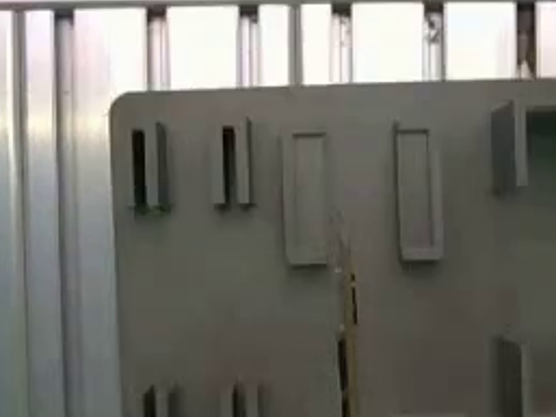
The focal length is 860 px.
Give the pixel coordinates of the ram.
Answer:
[349, 385]

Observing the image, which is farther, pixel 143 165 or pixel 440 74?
pixel 440 74

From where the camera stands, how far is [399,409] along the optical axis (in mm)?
358

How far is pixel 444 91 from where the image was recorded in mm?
362

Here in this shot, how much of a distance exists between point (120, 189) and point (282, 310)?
0.281ft

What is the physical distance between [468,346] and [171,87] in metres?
0.17

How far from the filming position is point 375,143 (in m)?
0.36

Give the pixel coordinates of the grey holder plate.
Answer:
(245,277)

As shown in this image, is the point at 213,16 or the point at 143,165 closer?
the point at 143,165

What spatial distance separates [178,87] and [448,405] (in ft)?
0.59

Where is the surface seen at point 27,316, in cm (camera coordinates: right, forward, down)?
(-10.9, 37.4, 4.7)

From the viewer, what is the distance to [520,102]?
1.062ft

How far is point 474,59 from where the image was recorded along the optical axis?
37.0 centimetres

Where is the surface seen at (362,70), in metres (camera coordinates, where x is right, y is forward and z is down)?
(0.036, 0.371, -0.059)

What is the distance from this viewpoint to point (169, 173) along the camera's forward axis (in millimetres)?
364

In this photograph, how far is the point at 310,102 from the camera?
0.36 meters

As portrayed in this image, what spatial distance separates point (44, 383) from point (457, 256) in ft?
0.61

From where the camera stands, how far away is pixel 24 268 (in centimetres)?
37.5
